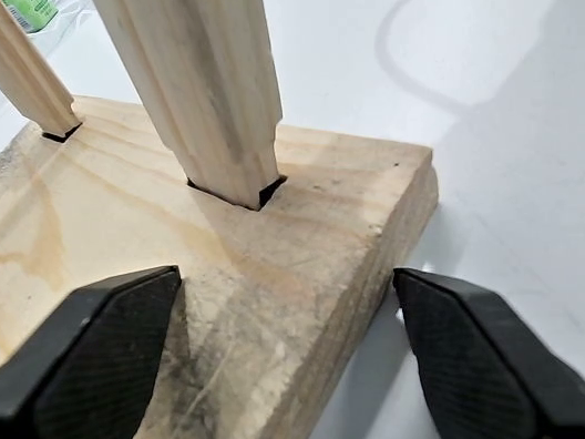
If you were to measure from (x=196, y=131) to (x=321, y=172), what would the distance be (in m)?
0.04

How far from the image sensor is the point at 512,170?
0.12 m

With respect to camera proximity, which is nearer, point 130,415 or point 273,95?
point 130,415

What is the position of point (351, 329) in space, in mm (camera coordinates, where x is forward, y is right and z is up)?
(88, 16, -30)

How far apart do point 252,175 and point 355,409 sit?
0.232 feet

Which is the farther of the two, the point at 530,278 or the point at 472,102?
the point at 472,102

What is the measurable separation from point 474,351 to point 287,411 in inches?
1.59

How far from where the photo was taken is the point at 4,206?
0.17 metres

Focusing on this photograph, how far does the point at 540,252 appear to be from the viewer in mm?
98

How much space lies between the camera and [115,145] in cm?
16.3

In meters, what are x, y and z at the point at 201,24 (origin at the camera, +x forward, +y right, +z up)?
(0.071, -0.018, 0.039)

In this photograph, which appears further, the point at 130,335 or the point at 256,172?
the point at 256,172

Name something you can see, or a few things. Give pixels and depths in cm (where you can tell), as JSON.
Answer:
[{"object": "board", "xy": [89, 210], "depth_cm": 14.0}, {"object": "table", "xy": [542, 131]}]

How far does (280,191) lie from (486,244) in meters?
0.07

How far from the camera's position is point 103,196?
0.465 ft

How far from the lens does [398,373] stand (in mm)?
90

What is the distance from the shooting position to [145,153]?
0.15 m

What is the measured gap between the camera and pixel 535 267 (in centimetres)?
9.6
